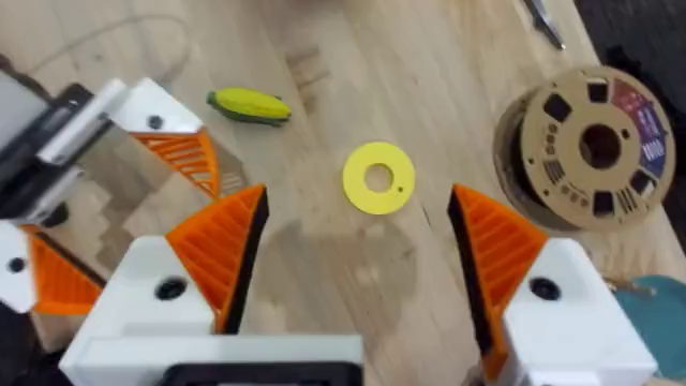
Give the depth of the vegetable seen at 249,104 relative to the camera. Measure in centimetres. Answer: 44.4 centimetres.
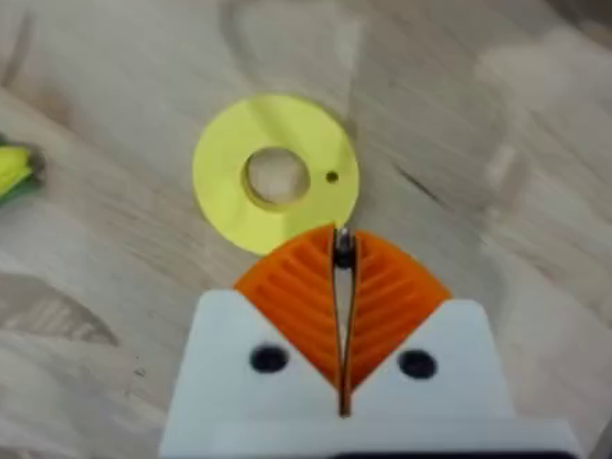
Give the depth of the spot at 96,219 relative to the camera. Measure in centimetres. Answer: 31.2 centimetres.
